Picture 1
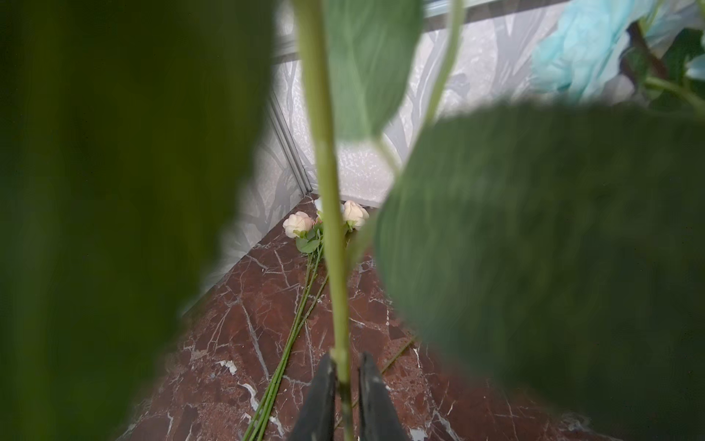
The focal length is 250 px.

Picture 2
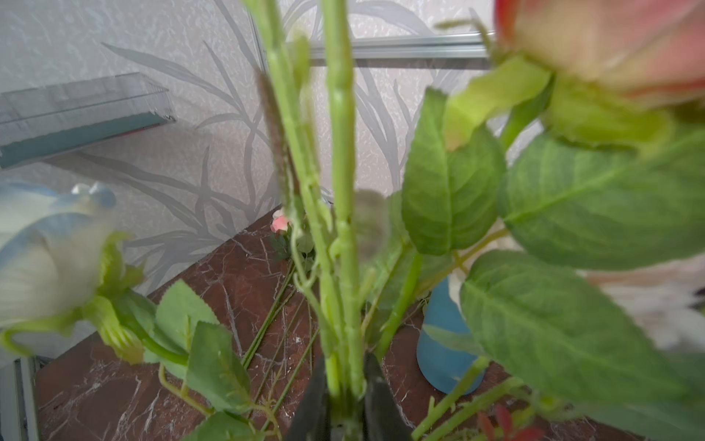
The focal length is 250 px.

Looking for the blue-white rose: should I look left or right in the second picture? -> Left.
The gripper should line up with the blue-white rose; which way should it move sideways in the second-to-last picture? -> Right.
